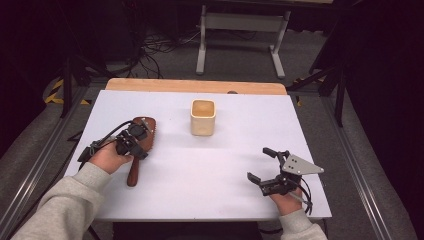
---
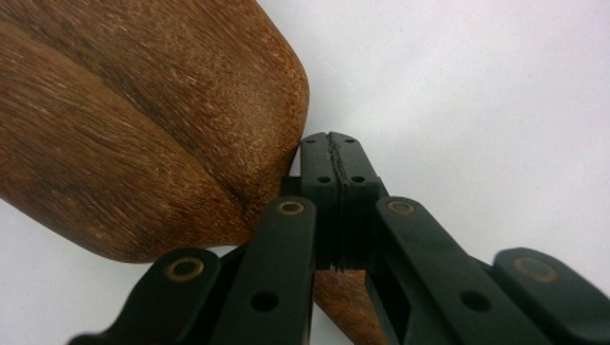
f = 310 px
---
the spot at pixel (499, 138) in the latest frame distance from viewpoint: 13.0 centimetres
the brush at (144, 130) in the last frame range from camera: 7.1 centimetres
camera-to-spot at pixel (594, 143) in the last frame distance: 13.6 centimetres
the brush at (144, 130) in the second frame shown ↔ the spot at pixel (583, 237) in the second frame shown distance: 18.4 centimetres
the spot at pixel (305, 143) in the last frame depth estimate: 10.0 centimetres
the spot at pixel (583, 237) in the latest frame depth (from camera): 14.3 centimetres
